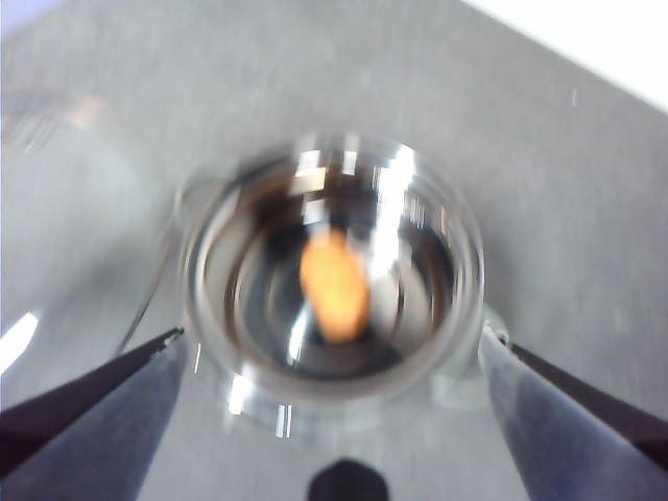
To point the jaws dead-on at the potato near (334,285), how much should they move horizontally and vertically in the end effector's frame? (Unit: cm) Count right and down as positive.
-0.6, 11.6
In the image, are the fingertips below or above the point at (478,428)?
above
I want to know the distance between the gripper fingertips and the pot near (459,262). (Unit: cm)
25.5
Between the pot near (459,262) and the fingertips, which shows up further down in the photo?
the fingertips
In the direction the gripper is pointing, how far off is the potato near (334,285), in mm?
276
